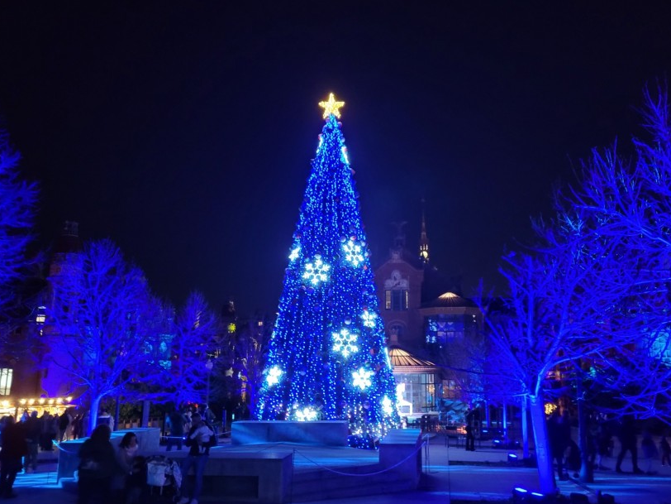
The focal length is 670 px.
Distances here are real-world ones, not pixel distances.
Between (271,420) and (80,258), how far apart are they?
14.5 metres

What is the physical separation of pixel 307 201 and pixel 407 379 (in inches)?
1360

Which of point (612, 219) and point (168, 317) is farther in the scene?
point (168, 317)

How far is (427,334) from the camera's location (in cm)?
6224

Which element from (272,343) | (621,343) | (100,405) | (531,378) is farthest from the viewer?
(100,405)

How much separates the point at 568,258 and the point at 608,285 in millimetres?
1486

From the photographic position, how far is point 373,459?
15.7 m

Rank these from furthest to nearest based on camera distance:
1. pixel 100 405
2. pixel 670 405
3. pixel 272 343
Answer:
pixel 100 405, pixel 272 343, pixel 670 405

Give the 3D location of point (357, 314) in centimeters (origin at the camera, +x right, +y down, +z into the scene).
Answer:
(67, 192, 2054)

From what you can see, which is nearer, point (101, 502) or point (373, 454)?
point (101, 502)

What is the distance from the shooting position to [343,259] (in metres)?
20.7

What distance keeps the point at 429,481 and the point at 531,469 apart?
4738 mm

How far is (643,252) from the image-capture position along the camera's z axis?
36.4 feet

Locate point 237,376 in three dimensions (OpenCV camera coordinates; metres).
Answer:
(-7.24, 9.18, 50.17)

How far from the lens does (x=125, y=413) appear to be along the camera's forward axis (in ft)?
116

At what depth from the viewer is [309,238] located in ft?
68.4

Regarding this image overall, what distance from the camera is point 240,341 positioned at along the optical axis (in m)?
51.7

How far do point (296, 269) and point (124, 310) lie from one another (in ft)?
31.5

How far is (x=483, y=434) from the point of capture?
3354cm

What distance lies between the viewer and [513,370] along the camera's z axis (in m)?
16.4

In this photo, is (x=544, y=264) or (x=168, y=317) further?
(x=168, y=317)

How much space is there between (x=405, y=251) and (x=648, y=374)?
186ft

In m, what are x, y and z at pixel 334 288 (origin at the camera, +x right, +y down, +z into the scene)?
(-0.03, 1.11, 20.56)
